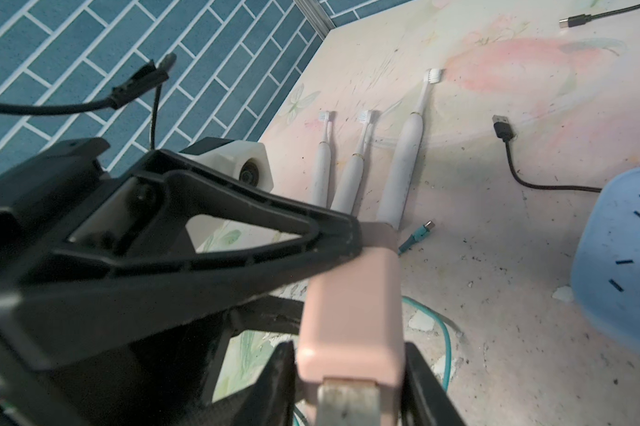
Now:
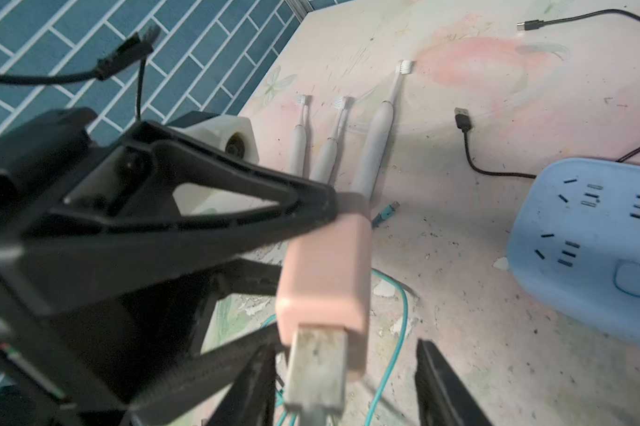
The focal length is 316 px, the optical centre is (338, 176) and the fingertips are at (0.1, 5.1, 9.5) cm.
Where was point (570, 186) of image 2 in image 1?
out of view
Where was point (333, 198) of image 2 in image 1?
[357, 229]
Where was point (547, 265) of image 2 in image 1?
[628, 300]
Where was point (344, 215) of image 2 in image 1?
[370, 249]
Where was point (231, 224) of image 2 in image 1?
[248, 262]
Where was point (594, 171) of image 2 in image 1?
out of view
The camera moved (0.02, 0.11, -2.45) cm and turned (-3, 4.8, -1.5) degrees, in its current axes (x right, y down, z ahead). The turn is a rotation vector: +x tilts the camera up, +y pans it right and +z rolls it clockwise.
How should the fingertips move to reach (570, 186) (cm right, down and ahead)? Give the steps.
In image 1: out of view, so can't triangulate
Depth: about 22.0 cm
Right of the camera = (x - centre x) * depth / focal length = (570 - 338) * 22.0 / 316 = 16.2 cm
Down from the camera = (y - centre y) * depth / focal length = (186 - 176) * 22.0 / 316 = 0.7 cm
From the fingertips = (right, down, depth) - fingertips = (16.2, 0.7, 22.0) - (0.1, 5.1, 9.5) = (16.1, -4.4, 12.5) cm
Between the fingers? no
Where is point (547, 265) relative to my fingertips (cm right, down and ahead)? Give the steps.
In image 1: (628, 300)
Lens distortion: small
With the camera's turn undone = (628, 300) rotated by (3, -4.8, 1.5) degrees = (575, 280)
Parallax in x = 575 - 547 = 28 px
Pixels from centre = 575 - 338 = 237 px
Depth = (focal length * move right - pixels from centre * move ahead) / parallax = (316 * 0.02 - 237 * (-2.45)) / 28 = (6.32 - (-580.65)) / 28 = 586.97 / 28 = 21.0 cm
Right of the camera: about 13.9 cm
Down from the camera: about 5.5 cm
From the fingertips = (right, down, depth) - fingertips = (13.9, 5.5, 21.0) - (0.1, 5.1, 9.5) = (13.8, 0.4, 11.5) cm
Between the fingers? no
